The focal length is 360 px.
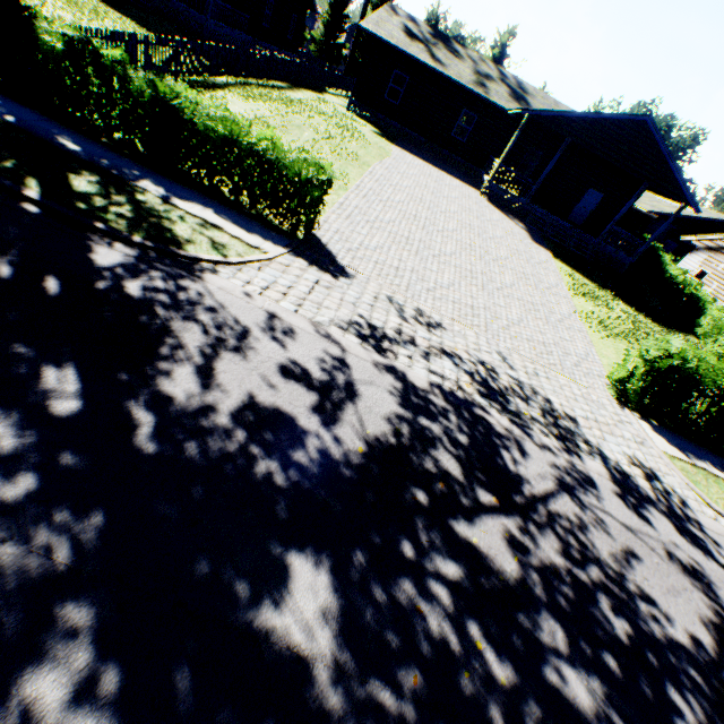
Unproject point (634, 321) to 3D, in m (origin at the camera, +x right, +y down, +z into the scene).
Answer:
(11.63, -1.72, 15.48)

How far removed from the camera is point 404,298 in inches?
374

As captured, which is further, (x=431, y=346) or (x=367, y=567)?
(x=431, y=346)

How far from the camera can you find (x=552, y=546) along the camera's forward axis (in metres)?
5.23

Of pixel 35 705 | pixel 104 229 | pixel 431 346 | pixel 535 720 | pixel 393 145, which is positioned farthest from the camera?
pixel 393 145

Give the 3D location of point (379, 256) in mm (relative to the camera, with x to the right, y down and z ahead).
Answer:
(515, -3109, 10641)

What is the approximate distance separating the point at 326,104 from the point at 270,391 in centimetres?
2121

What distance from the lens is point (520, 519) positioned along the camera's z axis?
17.6ft

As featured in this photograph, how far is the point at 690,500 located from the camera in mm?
7836

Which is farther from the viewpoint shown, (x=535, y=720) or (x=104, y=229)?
(x=104, y=229)

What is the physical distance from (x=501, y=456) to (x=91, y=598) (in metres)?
5.70

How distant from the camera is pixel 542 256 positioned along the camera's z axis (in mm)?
17766

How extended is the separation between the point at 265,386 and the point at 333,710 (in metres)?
3.55

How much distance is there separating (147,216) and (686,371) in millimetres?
13036

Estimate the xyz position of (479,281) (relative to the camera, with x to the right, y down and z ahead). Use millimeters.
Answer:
(4000, -2763, 12367)

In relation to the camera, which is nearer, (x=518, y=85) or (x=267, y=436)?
(x=267, y=436)

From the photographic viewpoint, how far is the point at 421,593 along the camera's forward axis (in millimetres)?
3947

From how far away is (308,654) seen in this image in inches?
124

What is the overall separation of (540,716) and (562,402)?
651 cm

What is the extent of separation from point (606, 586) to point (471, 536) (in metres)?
2.21

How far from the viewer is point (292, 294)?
7289 millimetres

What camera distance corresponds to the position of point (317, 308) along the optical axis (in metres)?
7.30

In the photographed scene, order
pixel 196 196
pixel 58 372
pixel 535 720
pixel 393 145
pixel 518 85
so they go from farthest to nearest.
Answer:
1. pixel 518 85
2. pixel 393 145
3. pixel 196 196
4. pixel 58 372
5. pixel 535 720
